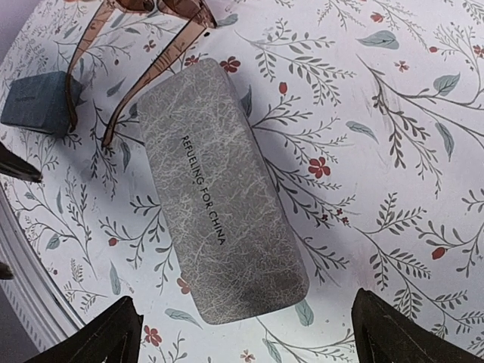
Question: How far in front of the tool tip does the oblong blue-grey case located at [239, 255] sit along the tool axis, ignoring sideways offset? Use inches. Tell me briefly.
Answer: Roughly 1.6 in.

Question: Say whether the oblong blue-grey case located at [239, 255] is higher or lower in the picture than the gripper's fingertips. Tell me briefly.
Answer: In the picture, the oblong blue-grey case located at [239, 255] appears higher than the gripper's fingertips.

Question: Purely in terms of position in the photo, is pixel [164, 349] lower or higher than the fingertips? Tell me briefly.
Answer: In the photo, pixel [164, 349] appears lower than the fingertips.

